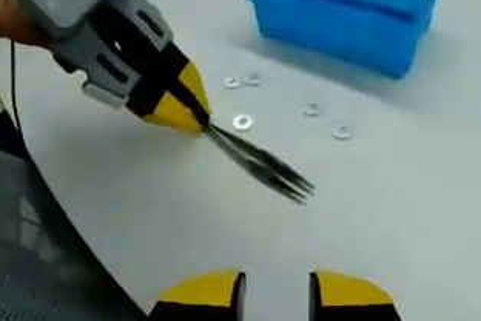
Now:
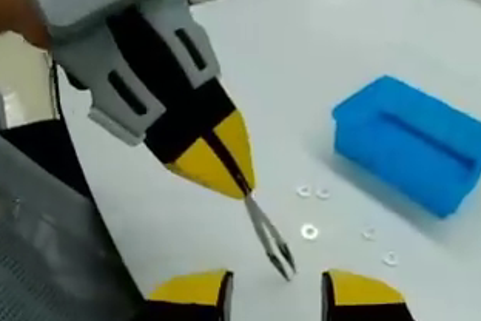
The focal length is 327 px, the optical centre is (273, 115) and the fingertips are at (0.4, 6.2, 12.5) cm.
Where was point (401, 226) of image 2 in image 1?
[348, 95]
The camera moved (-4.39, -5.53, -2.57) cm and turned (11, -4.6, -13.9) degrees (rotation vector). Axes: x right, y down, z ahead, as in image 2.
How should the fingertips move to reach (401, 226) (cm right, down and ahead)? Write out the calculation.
In image 1: (348, 95)
Lens distortion: too large to triangulate
Estimated depth ~ 28.4 cm
Right of the camera ~ 12.3 cm
Down from the camera ~ 10.6 cm
From the fingertips = (right, down, depth) - fingertips = (12.3, 10.6, 28.4) - (0.4, 6.2, 12.5) = (11.9, 4.4, 15.9) cm
Between the fingers? no
